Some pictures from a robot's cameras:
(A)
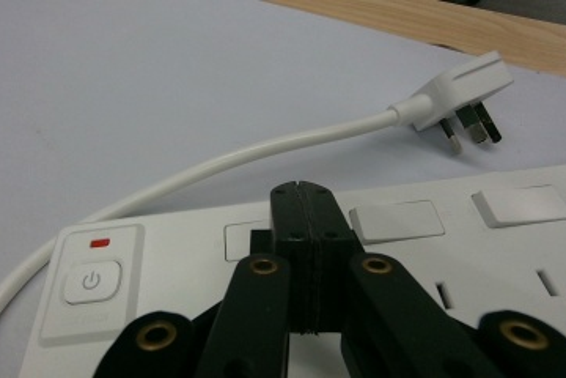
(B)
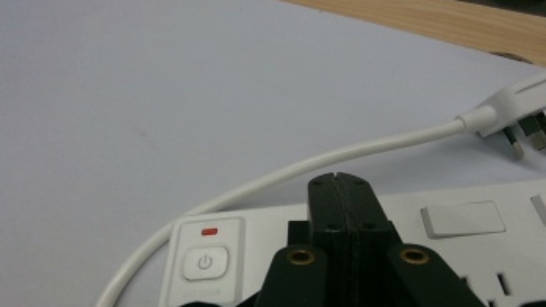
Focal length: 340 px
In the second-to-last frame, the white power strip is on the left.
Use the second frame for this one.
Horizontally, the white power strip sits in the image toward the right.
